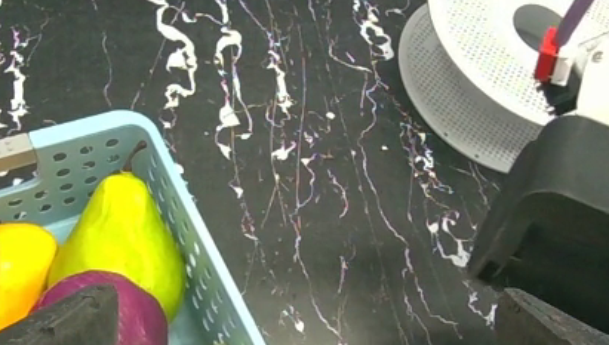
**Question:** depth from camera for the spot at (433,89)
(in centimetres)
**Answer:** 51.6 cm.

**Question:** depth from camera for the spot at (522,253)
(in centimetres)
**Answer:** 21.8 cm.

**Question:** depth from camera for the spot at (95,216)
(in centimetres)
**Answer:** 34.3 cm.

